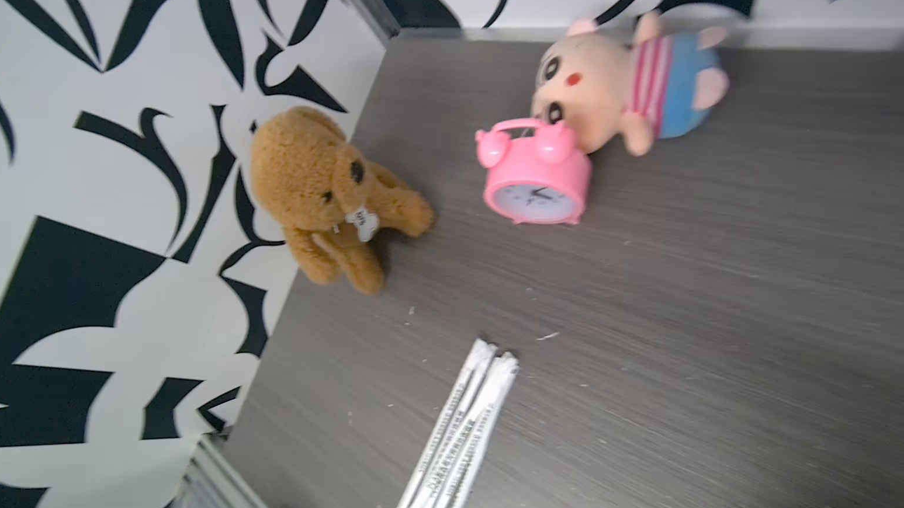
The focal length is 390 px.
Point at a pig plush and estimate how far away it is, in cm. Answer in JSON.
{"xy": [644, 92], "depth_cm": 35.9}
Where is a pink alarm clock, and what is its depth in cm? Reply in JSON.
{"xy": [539, 167], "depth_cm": 36.1}
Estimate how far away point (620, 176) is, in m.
0.428
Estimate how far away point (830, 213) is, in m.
0.338
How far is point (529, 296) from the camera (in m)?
0.452
